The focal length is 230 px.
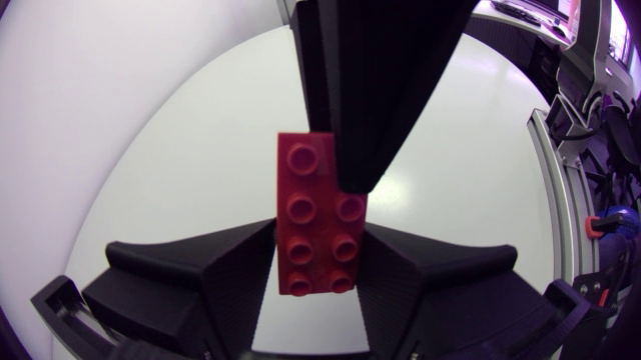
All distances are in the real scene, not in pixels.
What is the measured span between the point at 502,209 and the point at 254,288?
283 mm

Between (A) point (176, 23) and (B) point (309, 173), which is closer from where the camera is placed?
(B) point (309, 173)

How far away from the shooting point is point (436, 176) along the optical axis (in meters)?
0.249

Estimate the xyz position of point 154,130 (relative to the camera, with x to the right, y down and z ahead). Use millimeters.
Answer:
(-387, -80, 469)

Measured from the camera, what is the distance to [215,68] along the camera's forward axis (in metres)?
0.601

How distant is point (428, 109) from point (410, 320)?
1.144 feet

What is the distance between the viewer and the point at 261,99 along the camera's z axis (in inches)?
16.81

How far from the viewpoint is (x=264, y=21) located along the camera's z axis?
3.084 feet

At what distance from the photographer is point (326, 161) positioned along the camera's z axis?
7.2 centimetres

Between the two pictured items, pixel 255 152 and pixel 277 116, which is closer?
pixel 255 152

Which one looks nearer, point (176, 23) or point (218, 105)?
point (218, 105)

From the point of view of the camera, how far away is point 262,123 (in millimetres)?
378

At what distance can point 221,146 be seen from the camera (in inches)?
14.36

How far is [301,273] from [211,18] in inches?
34.59

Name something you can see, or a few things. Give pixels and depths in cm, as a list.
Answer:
- red brick (319,216): 7.4 cm

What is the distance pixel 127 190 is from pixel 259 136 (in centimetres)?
31.5

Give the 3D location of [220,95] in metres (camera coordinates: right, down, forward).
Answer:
(-0.204, -0.155, 0.480)

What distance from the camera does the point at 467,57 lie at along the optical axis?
401 millimetres
